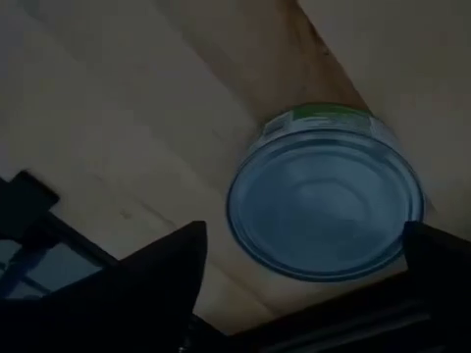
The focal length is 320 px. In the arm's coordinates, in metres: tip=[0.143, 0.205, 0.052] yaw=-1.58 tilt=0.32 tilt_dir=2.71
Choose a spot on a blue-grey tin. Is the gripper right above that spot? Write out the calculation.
Blue-grey tin: at (326, 204)
Where the gripper would land: (308, 193)
Offset right in the image ≈ 0.007 m
Offset up in the image ≈ -0.004 m
Image right, in the arm's axes = (cos(yaw), sin(yaw)) = (cos(-1.58), sin(-1.58)) = (-0.009, -1.000)
Image up, in the arm's axes = (-sin(yaw), cos(yaw)) = (1.000, -0.009)
Move = offset right × image right + offset up × image up = 0.007 × (-0.009, -1.000) + (-0.004) × (1.000, -0.009) = (-0.004, -0.007) m
New position = tip + move = (0.143, 0.205) + (-0.004, -0.007) = (0.139, 0.198) m
Length of the move = √((-0.004)² + (-0.007)²) = 0.008 m
Lined up (within 0.02 m)? 0.008 < 0.02, so yes
